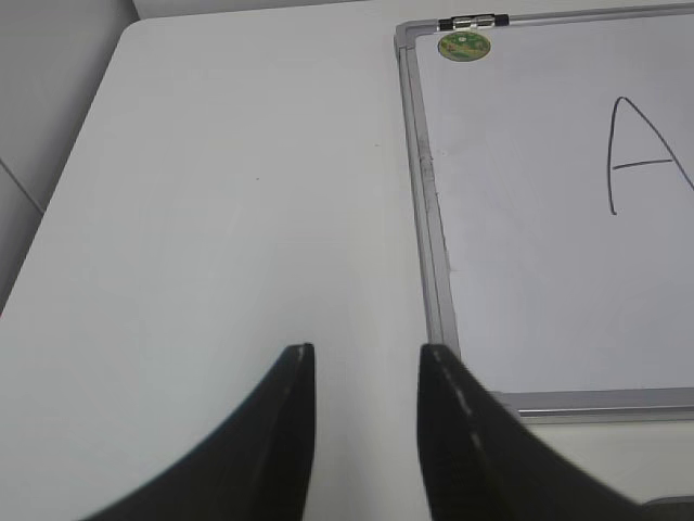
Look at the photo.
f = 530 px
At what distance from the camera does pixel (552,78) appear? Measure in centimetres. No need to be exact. 55
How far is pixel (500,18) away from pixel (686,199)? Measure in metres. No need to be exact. 0.31
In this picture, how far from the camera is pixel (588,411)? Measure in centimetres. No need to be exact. 34
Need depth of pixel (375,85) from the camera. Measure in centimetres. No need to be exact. 57
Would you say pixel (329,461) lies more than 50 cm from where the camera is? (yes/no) no
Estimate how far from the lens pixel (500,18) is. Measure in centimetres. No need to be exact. 62
